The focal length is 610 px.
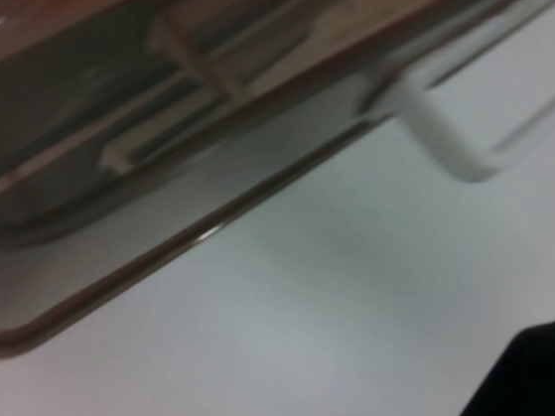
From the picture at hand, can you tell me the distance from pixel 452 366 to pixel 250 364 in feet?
0.484

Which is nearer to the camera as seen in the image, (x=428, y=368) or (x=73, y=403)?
(x=73, y=403)

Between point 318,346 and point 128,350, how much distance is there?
0.374 ft

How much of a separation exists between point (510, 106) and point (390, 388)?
0.871 ft

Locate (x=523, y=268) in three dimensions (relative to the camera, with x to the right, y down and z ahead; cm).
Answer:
(18.6, 4.6, 46.6)

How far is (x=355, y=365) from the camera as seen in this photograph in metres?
0.378

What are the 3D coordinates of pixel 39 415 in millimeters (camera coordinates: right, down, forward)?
(-121, 106, 307)

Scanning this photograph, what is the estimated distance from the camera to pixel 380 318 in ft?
1.303

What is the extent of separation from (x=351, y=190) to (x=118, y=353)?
19.0 centimetres

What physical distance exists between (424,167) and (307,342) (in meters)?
0.169

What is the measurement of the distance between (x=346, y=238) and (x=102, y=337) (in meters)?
0.167

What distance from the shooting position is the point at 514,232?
1.554 feet

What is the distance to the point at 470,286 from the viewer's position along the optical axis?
0.438m

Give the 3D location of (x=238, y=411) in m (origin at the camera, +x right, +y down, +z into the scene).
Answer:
(-0.022, 0.114, 0.339)

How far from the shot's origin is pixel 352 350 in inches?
14.97

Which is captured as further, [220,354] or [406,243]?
[406,243]

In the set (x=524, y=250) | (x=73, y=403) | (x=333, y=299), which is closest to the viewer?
(x=73, y=403)

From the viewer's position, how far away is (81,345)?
32.1 cm

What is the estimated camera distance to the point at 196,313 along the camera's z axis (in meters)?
0.344

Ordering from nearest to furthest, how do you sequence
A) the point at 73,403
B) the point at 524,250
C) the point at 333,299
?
the point at 73,403 < the point at 333,299 < the point at 524,250

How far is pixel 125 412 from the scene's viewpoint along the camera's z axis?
0.320 meters

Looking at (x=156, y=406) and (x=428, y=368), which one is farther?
(x=428, y=368)

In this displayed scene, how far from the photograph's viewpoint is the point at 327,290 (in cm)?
38.5
